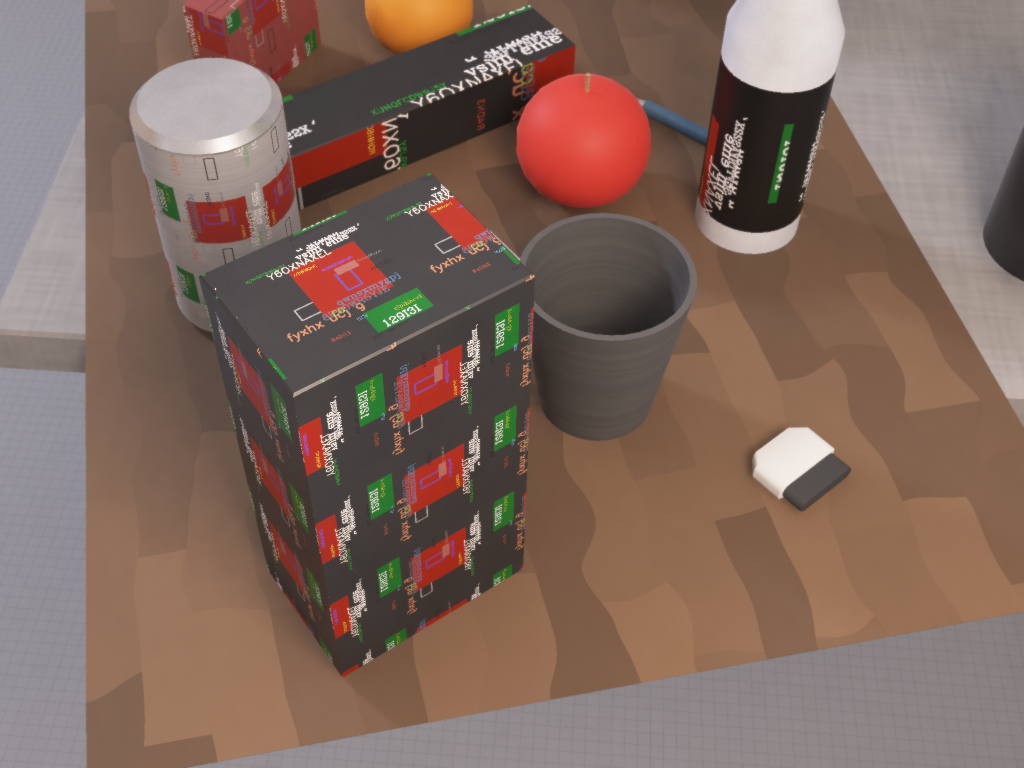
Prompt: Estimate depth: the cup @ (605, 297).
A) 339 mm B) 186 mm C) 616 mm
Response: C) 616 mm

Prompt: Tell me how far it is between the can @ (214, 168) and the cup @ (605, 297).
A) 186 mm B) 353 mm
Response: A) 186 mm

Prompt: The box @ (381, 412) or the spot at pixel (826, 97): which one is nearer the camera?
A) the box @ (381, 412) B) the spot at pixel (826, 97)
Response: A) the box @ (381, 412)

Prompt: Tell me the distance from the viewpoint to the spot at pixel (808, 167).
A) 659 mm B) 1370 mm
Response: A) 659 mm

Prompt: Determine whether the can @ (214, 168) is positioned farther from the camera than the spot at pixel (924, 41).
A) Yes B) No
Response: B) No

Prompt: So how far away from us is the spot at pixel (591, 287) in this picture?
A) 612 mm B) 376 mm
Response: A) 612 mm

